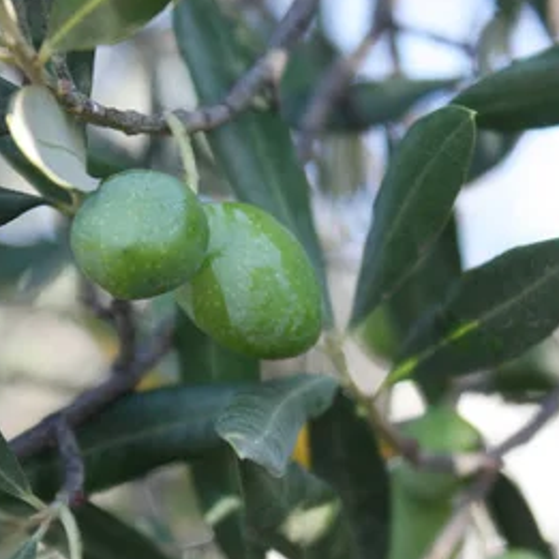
- How far into the scene is the unripe green olive at (253, 285), counting from the camera? I need it in millimeters. Format: JSON
- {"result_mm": 253}
- Given the thin twig at (258, 67) and the olive cluster at (202, 262), return the one closer to the camera. Format: JSON
- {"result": "olive cluster"}
- Estimate how far from the lens pixel (354, 425) is. I need it in millimeters. Format: JSON
- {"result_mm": 321}
- What's the z-distance of pixel (290, 275) from the camera? I need it in millimeters. Format: JSON
- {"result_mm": 255}
- distance from camera to pixel (168, 230)? I need it in millimeters. Format: JSON
- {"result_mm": 237}
- Camera distance of pixel (251, 307)? I need it in millimeters. Format: JSON
- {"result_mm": 253}
